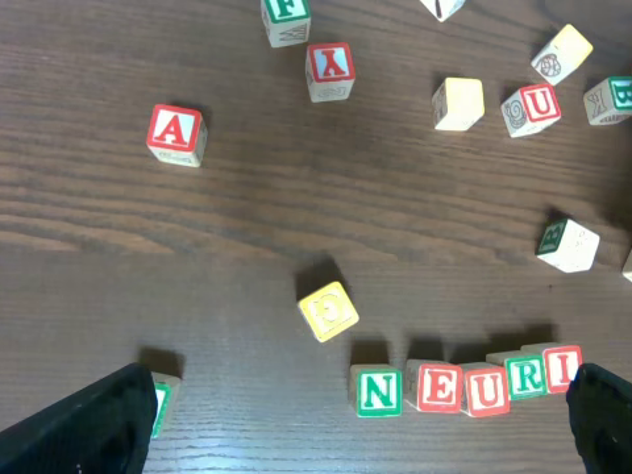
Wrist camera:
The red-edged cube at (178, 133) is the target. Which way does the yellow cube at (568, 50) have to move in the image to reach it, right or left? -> Left
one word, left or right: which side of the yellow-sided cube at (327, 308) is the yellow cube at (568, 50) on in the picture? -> Right
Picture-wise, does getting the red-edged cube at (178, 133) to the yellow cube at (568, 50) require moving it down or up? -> Up
